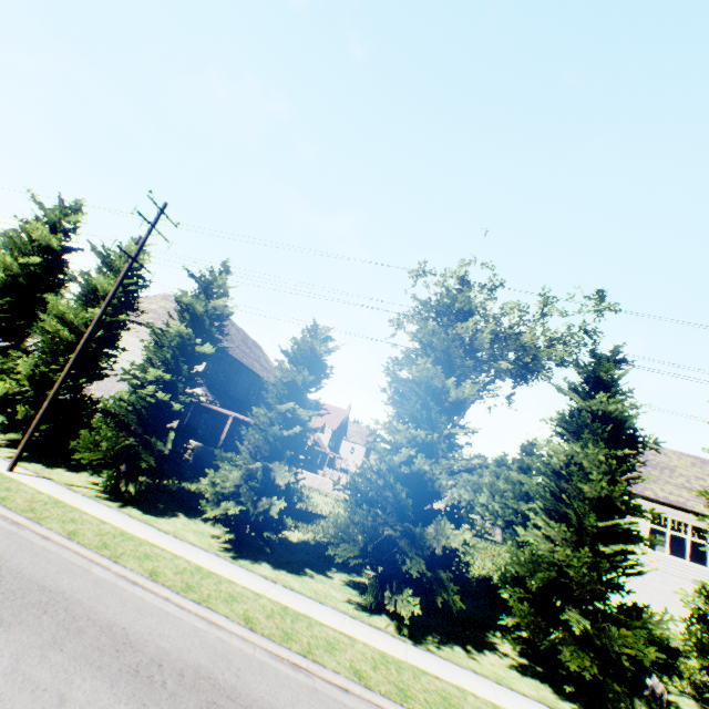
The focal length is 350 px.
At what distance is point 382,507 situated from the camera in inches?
501

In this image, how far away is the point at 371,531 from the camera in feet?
36.1

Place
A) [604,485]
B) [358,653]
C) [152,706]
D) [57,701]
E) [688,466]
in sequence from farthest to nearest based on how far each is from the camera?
[688,466] > [604,485] > [358,653] > [152,706] > [57,701]

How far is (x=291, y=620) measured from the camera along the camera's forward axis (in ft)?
28.6

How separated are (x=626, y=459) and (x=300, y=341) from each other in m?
11.5

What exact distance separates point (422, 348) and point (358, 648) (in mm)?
9485

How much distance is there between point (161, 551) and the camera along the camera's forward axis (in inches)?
399

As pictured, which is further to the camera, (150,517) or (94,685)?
(150,517)

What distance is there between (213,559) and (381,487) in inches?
220

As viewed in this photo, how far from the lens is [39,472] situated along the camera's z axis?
526 inches

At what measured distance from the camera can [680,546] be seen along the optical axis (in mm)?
26547

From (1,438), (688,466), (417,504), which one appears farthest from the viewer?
(688,466)

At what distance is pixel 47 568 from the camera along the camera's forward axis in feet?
24.9

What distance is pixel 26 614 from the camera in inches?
238

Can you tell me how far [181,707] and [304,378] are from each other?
9.58 metres

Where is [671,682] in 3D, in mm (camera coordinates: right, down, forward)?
(10709, 11083, 11961)

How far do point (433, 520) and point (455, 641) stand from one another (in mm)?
3877

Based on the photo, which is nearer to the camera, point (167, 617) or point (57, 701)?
point (57, 701)

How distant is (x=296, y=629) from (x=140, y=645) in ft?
11.4

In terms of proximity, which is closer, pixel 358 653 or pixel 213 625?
pixel 213 625

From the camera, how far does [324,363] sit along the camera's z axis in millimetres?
14438

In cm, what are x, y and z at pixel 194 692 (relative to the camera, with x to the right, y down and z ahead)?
(-253, 535, 560)

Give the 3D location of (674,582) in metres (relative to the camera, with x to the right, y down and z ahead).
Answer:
(16.33, 11.63, 18.11)
